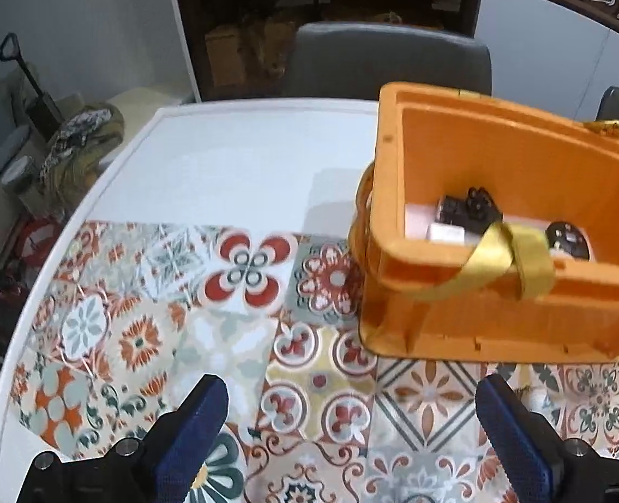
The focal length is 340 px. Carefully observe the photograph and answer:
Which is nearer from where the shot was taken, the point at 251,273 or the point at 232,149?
the point at 251,273

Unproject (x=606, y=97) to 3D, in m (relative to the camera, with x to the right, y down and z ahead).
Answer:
(0.516, -0.306, 0.378)

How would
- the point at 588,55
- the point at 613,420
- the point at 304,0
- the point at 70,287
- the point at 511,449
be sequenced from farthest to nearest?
the point at 304,0
the point at 588,55
the point at 70,287
the point at 613,420
the point at 511,449

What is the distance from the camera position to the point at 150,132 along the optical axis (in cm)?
54.3

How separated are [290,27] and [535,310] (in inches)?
42.51

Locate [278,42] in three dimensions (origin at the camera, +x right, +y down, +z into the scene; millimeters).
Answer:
(-124, -698, 964)

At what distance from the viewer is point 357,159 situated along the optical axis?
0.427 m

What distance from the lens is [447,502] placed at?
18.7cm

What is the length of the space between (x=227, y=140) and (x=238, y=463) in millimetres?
429

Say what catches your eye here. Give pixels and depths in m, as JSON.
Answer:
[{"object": "strap", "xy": [505, 257], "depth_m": 0.143}, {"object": "patterned mat", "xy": [312, 439], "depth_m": 0.232}]

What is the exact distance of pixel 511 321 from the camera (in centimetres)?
20.8

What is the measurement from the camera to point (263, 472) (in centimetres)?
21.9

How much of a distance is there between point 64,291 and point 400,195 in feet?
1.353

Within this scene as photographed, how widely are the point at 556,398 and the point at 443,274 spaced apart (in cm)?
20.3

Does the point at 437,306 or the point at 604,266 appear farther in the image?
the point at 437,306

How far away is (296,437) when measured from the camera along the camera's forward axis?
23.5 cm

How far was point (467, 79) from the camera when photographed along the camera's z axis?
1.649 feet

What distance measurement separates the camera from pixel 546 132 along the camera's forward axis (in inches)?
9.54
